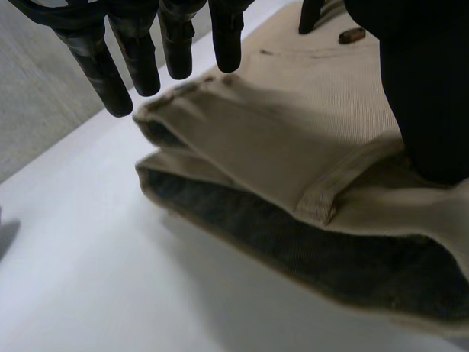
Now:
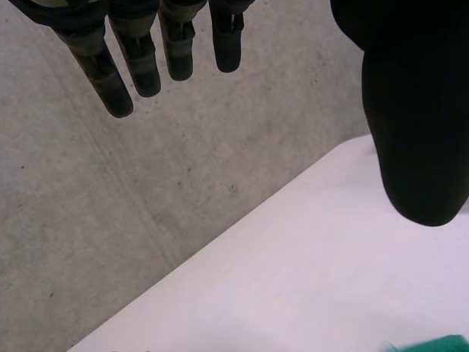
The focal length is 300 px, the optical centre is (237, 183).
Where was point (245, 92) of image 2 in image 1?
out of view
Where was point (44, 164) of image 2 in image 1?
out of view
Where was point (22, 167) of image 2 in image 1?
out of view
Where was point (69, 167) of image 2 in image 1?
out of view
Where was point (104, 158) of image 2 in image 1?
out of view
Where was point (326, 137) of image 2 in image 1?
out of view
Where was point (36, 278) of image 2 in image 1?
out of view
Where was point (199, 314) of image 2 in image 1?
[82, 164]
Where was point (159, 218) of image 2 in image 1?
[45, 66]
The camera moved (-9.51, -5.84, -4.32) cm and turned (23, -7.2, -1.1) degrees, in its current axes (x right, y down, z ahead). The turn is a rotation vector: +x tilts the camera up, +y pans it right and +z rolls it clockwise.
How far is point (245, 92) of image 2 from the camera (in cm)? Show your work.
Same point in image 1: out of view, so can't triangulate
Depth by eye ≈ 77.4 cm
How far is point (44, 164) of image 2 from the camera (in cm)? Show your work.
Same point in image 1: out of view, so can't triangulate
Depth by eye ≈ 53.2 cm
